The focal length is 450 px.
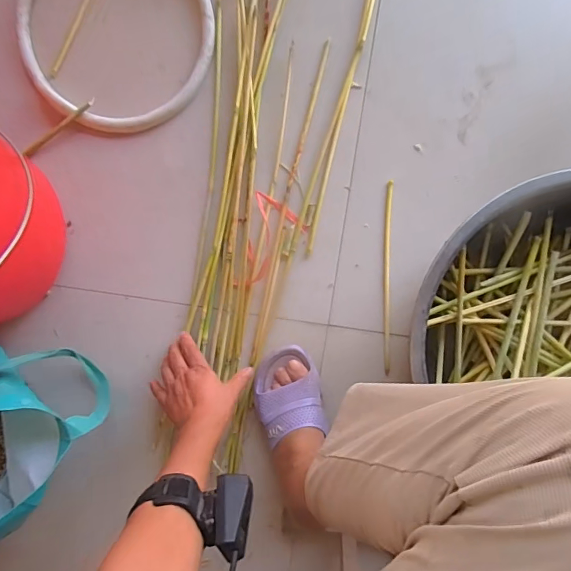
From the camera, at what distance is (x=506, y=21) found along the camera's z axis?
64.8 centimetres

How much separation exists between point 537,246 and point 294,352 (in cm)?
33.0

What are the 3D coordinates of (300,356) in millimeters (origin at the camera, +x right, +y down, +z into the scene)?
(20, 101, 617)

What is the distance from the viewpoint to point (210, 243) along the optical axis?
24.94 inches

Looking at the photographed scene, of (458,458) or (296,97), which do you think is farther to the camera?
(296,97)

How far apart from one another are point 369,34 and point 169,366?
523 millimetres

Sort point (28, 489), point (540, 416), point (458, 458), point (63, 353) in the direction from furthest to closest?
point (63, 353) → point (28, 489) → point (458, 458) → point (540, 416)

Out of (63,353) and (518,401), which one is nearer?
(518,401)

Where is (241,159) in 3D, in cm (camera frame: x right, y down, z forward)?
(-6.0, -16.8, 63.0)

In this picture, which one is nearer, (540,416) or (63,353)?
(540,416)

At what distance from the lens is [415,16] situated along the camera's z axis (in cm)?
65.0

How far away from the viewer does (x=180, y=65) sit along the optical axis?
640 mm

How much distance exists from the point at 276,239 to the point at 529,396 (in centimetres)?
44.2

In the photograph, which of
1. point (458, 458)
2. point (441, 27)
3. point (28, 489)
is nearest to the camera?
point (458, 458)

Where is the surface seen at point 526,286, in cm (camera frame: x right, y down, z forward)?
(29.9, 0.5, 56.8)

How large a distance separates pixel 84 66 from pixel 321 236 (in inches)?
15.77

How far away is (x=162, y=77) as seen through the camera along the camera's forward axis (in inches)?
25.24

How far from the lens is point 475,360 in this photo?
610 millimetres

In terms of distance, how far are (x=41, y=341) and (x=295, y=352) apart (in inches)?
14.41

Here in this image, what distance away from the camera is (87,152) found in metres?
0.640

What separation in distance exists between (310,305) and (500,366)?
0.261 meters

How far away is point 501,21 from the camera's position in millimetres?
649

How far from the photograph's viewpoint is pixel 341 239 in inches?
25.38
